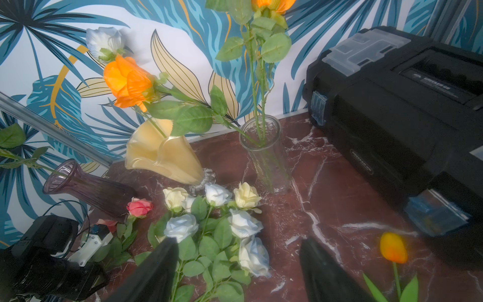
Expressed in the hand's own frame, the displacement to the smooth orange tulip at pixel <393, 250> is 27 centimeters right, 19 centimeters down and 13 centimeters forward.
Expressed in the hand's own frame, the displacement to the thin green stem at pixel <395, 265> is 27 centimeters right, 21 centimeters down and 12 centimeters forward.
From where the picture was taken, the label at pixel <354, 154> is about 37 centimeters away.
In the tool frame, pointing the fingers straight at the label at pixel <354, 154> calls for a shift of 25 centimeters right and 9 centimeters down.
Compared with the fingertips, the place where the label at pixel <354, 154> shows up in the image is higher.
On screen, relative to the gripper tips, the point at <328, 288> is lower.
